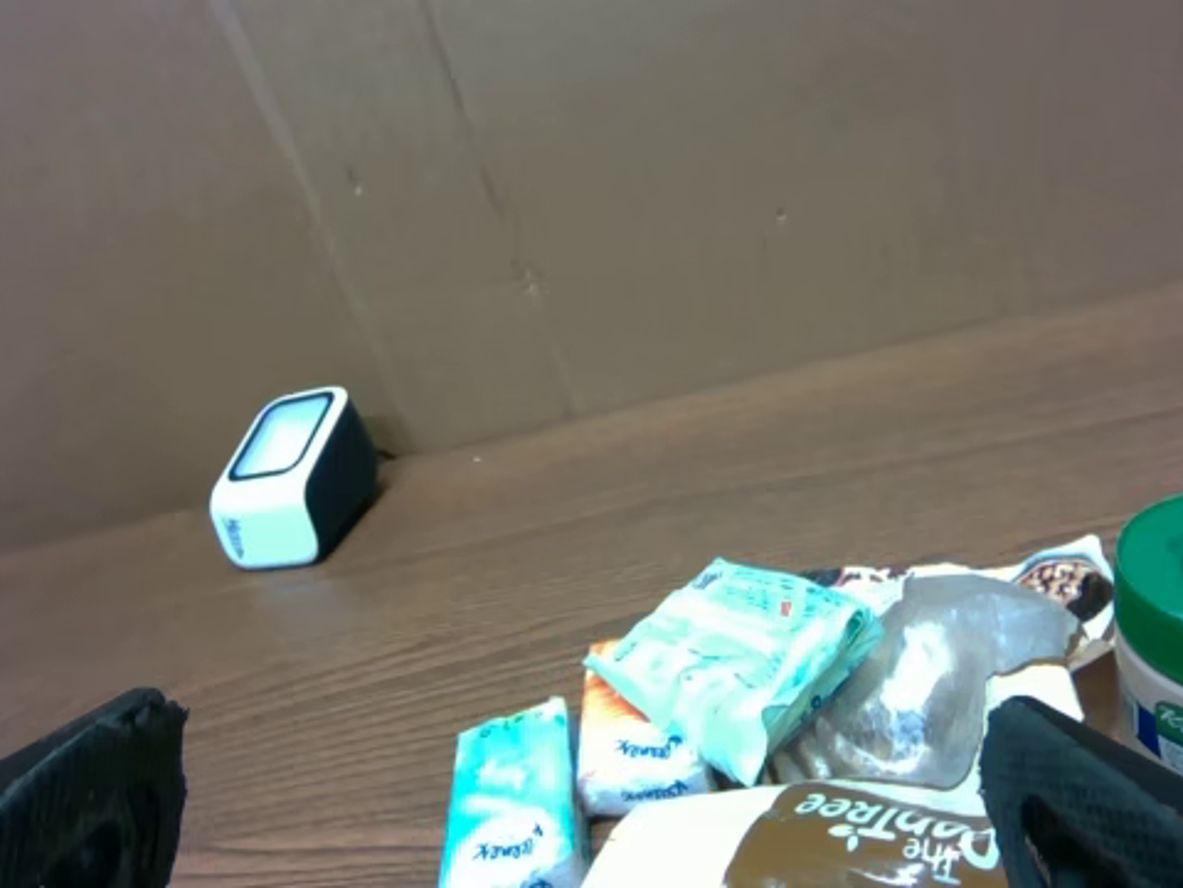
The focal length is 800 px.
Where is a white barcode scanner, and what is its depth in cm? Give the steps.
Location: (299, 482)
Opposite edges: (233, 559), (354, 410)
Span in pixels = sqrt((354 - 233)**2 + (559 - 410)**2) = 192 px
Actual span ~ 14.0 cm
Distance = focal length * actual span / span in pixels = 800 * 14.0 / 192 = 58.3 cm
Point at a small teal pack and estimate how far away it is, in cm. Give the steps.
Location: (752, 642)
Opposite edges: (663, 729), (797, 578)
Span in pixels = sqrt((797 - 663)**2 + (729 - 578)**2) = 202 px
Actual span ~ 7.5 cm
Distance = focal length * actual span / span in pixels = 800 * 7.5 / 202 = 29.7 cm
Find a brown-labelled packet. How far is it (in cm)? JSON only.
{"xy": [836, 837], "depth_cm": 19.8}
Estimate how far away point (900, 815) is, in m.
0.198
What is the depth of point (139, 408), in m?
0.730
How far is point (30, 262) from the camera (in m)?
0.673
